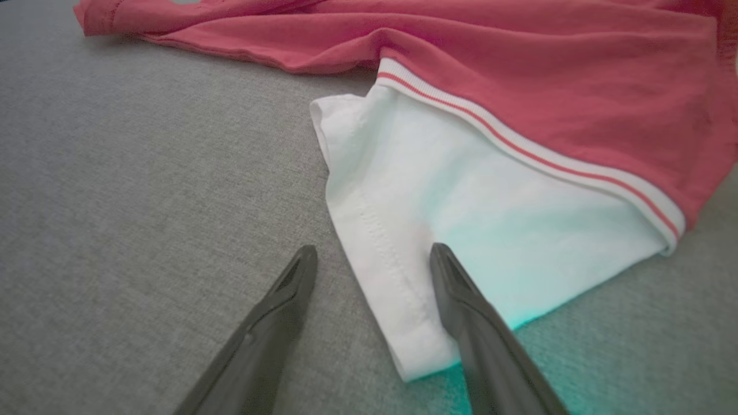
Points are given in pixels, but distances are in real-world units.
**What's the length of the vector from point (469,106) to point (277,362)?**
135 millimeters.

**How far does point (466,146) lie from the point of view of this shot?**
127 millimeters.

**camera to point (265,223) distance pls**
107 millimeters.

